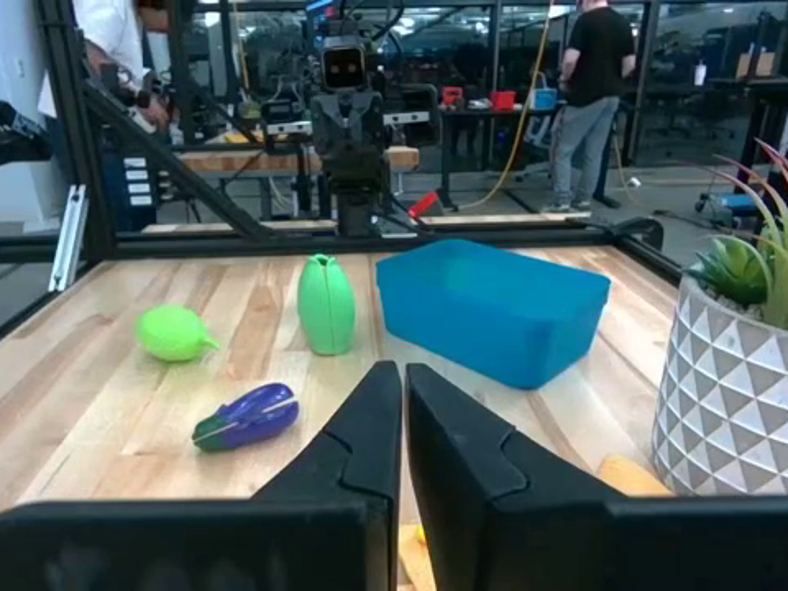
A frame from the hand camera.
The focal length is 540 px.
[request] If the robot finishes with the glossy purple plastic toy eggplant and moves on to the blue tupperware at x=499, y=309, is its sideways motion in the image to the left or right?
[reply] right
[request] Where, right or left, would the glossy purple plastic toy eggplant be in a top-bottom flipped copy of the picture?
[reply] left
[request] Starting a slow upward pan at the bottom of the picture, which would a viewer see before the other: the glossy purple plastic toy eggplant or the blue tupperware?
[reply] the glossy purple plastic toy eggplant
